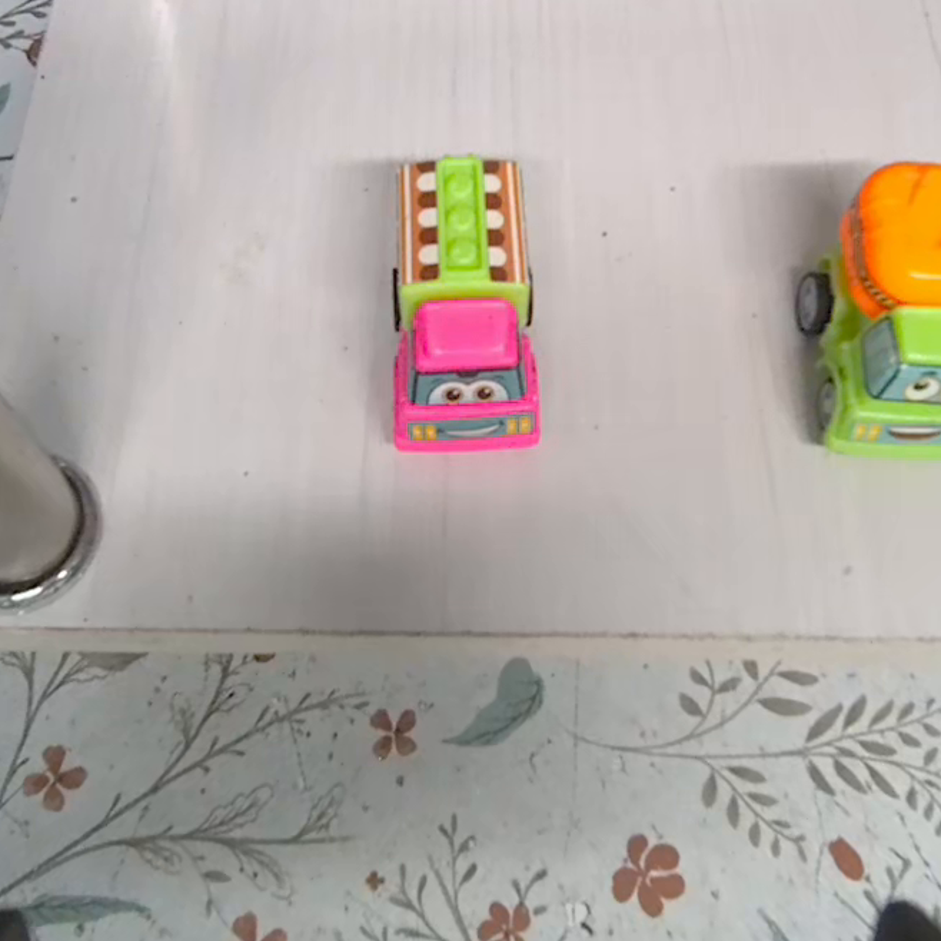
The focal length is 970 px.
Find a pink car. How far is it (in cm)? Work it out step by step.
Position in the image: (462, 379)
Opposite edges: (466, 299), (466, 449)
Apparent span = 449 − 299 = 150 px
Actual span ≈ 2.9 cm
Distance = focal length × actual span / apparent span = 970 × 2.9 / 150 = 18.8 cm
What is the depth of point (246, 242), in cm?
22.5
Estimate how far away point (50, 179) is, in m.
0.232
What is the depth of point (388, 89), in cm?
24.5
